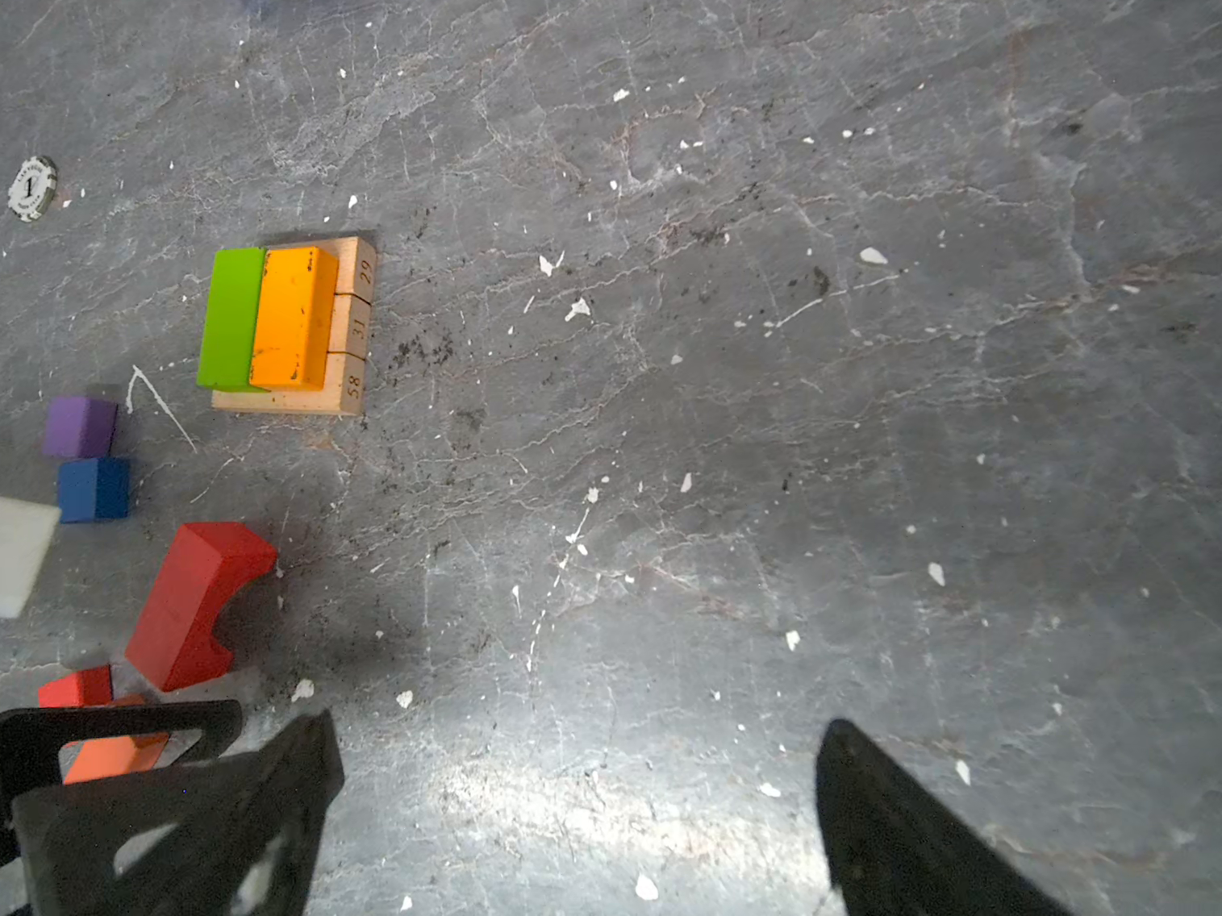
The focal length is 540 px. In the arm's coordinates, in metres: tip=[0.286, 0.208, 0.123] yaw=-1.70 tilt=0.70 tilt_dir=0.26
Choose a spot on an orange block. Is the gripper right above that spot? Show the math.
Orange block: at (293, 317)
Going straight down, the gripper lands at: (660, 628)
Offset right in the picture ≈ -0.150 m
Offset up in the picture ≈ 0.119 m
Picture right, in the arm's axes = (cos(yaw), sin(yaw)) = (cos(-1.70), sin(-1.70)) = (-0.129, -0.992)
Picture up, in the arm's axes = (-sin(yaw), cos(yaw)) = (0.992, -0.129)
Move = offset right × picture right + offset up × picture up = -0.150 × (-0.129, -0.992) + 0.119 × (0.992, -0.129) = (0.137, 0.133) m
Target = tip + move = (0.286, 0.208) + (0.137, 0.133) = (0.423, 0.341) m
Distance to move = √(0.137² + 0.133²) = 0.191 m
Lined up (within 0.02 m)? 0.191 ≥ 0.02, so no
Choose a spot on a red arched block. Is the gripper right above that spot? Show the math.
Red arched block: at (194, 609)
Going straight down, the gripper lands at: (660, 628)
Offset right in the picture ≈ -0.192 m
Offset up in the picture ≈ 0.003 m
Picture right, in the arm's axes = (cos(yaw), sin(yaw)) = (cos(-1.70), sin(-1.70)) = (-0.129, -0.992)
Picture up, in the arm's axes = (-sin(yaw), cos(yaw)) = (0.992, -0.129)
Move = offset right × picture right + offset up × picture up = -0.192 × (-0.129, -0.992) + 0.003 × (0.992, -0.129) = (0.028, 0.190) m
Target = tip + move = (0.286, 0.208) + (0.028, 0.190) = (0.314, 0.398) m
Distance to move = √(0.028² + 0.190²) = 0.192 m
Lined up (within 0.02 m)? 0.192 ≥ 0.02, so no
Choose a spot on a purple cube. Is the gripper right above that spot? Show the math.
Purple cube: at (79, 427)
Going straight down, the gripper lands at: (660, 628)
Offset right in the picture ≈ -0.298 m
Offset up in the picture ≈ 0.084 m
Picture right, in the arm's axes = (cos(yaw), sin(yaw)) = (cos(-1.70), sin(-1.70)) = (-0.129, -0.992)
Picture up, in the arm's axes = (-sin(yaw), cos(yaw)) = (0.992, -0.129)
Move = offset right × picture right + offset up × picture up = -0.298 × (-0.129, -0.992) + 0.084 × (0.992, -0.129) = (0.122, 0.285) m
Target = tip + move = (0.286, 0.208) + (0.122, 0.285) = (0.408, 0.493) m
Distance to move = √(0.122² + 0.285²) = 0.310 m
Lined up (within 0.02 m)? 0.310 ≥ 0.02, so no
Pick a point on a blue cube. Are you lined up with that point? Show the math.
Blue cube: at (95, 489)
Going straight down, the gripper lands at: (660, 628)
Offset right in the picture ≈ -0.282 m
Offset up in the picture ≈ 0.054 m
Picture right, in the arm's axes = (cos(yaw), sin(yaw)) = (cos(-1.70), sin(-1.70)) = (-0.129, -0.992)
Picture up, in the arm's axes = (-sin(yaw), cos(yaw)) = (0.992, -0.129)
Move = offset right × picture right + offset up × picture up = -0.282 × (-0.129, -0.992) + 0.054 × (0.992, -0.129) = (0.090, 0.273) m
Target = tip + move = (0.286, 0.208) + (0.090, 0.273) = (0.376, 0.481) m
Distance to move = √(0.090² + 0.273²) = 0.287 m
Lined up (within 0.02 m)? 0.287 ≥ 0.02, so no
